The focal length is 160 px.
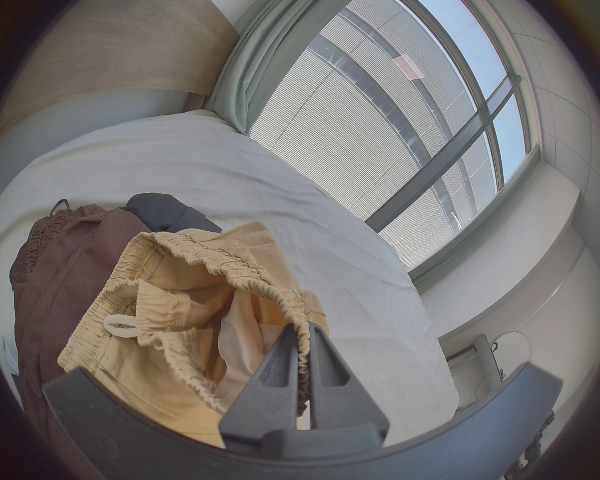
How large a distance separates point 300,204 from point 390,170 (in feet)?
3.292

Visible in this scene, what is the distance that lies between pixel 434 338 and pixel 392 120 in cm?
149.5

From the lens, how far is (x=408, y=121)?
883mm

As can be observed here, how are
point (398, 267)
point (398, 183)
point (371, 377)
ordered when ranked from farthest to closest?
point (398, 183) → point (398, 267) → point (371, 377)

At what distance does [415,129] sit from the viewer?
923 mm

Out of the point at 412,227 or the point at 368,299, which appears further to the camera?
the point at 412,227

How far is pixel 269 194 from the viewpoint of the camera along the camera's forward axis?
51.6 cm

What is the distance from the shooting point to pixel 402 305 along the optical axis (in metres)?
0.679

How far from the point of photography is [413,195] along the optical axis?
116.9cm

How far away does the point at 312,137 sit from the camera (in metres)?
0.962

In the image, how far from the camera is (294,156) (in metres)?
1.042

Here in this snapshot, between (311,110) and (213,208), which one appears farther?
(311,110)

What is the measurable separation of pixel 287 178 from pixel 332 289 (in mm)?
560

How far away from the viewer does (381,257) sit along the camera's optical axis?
3.100ft

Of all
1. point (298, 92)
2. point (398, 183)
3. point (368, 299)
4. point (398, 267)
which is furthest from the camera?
point (398, 183)

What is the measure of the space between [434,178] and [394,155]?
41.0 centimetres

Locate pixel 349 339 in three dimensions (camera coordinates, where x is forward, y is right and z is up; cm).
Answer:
(32.9, 11.3, -22.7)

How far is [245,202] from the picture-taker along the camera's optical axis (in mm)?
403

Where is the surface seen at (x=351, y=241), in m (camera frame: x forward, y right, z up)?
(0.761, 0.246, -0.002)

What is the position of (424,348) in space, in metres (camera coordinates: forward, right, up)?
(0.541, 0.574, -0.501)

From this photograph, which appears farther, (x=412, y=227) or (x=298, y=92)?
(x=412, y=227)

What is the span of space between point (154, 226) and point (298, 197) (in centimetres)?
56.3

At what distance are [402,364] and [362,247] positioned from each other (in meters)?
0.566
